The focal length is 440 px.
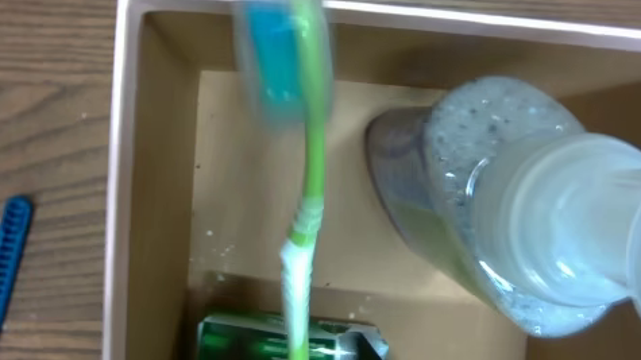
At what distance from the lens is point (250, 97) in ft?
0.727

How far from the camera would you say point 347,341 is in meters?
0.207

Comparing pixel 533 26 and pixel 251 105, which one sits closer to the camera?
pixel 533 26

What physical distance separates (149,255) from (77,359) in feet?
0.391

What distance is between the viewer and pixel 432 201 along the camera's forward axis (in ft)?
0.440

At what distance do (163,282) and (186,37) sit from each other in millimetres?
95

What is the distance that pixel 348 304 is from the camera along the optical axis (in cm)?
22.9

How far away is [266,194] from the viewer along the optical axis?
22.4cm

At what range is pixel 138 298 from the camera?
0.138m

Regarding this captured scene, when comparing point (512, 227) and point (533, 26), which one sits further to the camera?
point (533, 26)

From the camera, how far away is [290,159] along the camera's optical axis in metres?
0.224

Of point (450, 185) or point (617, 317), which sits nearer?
point (450, 185)

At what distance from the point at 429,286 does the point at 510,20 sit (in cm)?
14.5

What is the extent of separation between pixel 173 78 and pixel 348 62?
70 millimetres

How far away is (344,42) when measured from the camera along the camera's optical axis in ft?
0.499

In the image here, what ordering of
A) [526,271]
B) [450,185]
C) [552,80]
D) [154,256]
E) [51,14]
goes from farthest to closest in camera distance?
[51,14] → [552,80] → [154,256] → [450,185] → [526,271]

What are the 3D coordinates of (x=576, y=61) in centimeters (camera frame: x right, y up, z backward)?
(8.4, 3.9, -14.8)

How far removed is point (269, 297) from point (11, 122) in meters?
0.156

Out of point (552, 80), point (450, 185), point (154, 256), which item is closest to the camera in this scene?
point (450, 185)

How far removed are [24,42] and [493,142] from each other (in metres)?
0.220

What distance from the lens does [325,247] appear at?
22.7cm

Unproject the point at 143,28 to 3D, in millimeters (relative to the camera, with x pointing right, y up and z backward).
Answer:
(-51, 43, -125)

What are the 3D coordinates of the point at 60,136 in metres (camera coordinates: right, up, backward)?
(-0.130, 0.022, -0.214)
